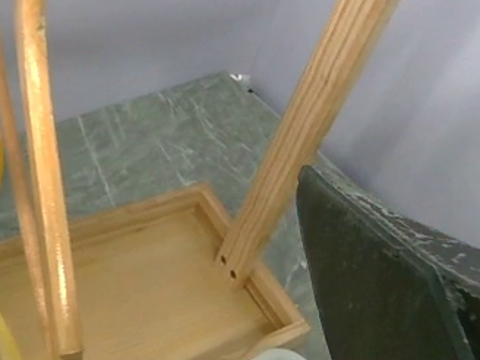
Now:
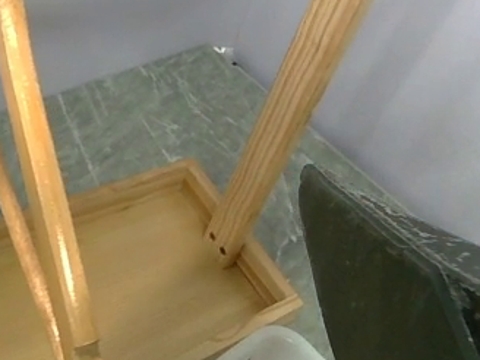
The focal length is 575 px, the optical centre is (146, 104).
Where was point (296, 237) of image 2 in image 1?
[305, 263]
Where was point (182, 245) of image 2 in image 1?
[193, 267]
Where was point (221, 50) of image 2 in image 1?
[238, 77]
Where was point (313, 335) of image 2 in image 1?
out of view
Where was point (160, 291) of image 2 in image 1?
[170, 312]
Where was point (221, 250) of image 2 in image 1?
[232, 274]
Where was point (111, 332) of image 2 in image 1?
[122, 350]
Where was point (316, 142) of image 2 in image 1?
[329, 171]
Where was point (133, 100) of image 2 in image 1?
[151, 124]
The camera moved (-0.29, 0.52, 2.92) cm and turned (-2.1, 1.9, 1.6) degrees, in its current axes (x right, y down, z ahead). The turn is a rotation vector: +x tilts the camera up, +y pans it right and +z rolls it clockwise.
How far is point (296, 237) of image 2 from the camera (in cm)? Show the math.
In image 1: (305, 263)
Lens distortion: small
Without the rotation = (305, 263) rotated by (2.1, -1.9, -1.6) degrees = (287, 235)
Shift in x = 287 − 296 = -9 px, too small to triangulate
Estimated depth ≈ 76.8 cm
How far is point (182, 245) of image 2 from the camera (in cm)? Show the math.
In image 1: (193, 267)
Lens distortion: small
Without the rotation = (193, 267) rotated by (2.1, -1.9, -1.6) degrees = (178, 243)
Shift in x = 178 − 182 = -4 px, too small to triangulate
Estimated depth ≈ 71.6 cm
